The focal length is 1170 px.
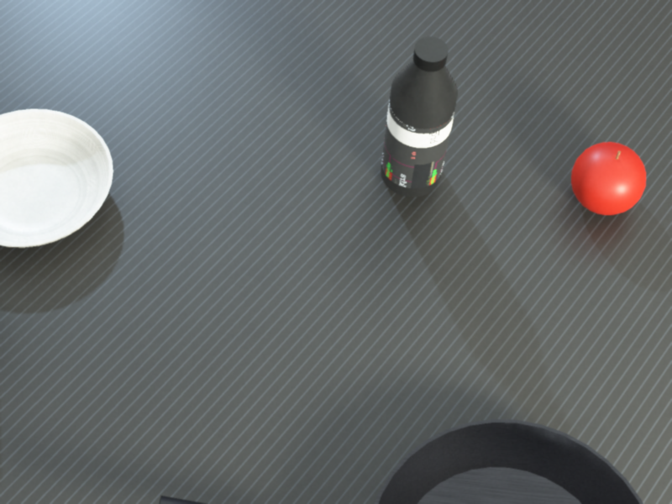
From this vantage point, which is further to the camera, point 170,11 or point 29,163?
point 170,11

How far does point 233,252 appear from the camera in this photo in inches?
44.28

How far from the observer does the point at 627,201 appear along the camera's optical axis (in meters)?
1.127

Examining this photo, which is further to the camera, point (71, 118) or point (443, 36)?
point (443, 36)

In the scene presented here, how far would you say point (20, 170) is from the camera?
1.160 meters

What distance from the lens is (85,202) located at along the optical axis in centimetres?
113.7

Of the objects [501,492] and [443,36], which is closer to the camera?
[501,492]

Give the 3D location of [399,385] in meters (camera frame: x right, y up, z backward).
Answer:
(0.057, -0.121, -1.056)

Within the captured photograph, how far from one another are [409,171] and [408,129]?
0.206 feet

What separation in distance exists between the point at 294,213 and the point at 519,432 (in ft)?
1.037

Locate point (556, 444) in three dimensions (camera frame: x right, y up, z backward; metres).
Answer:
(0.188, -0.164, -0.994)

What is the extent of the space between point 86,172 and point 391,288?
1.064 feet

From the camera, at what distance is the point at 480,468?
39.88 inches

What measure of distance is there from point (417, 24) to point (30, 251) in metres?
0.491

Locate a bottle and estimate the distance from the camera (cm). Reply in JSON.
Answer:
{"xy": [419, 121], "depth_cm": 106.7}

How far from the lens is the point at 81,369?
1051 millimetres

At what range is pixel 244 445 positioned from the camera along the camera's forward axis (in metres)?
1.019

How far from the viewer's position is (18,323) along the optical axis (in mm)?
1073
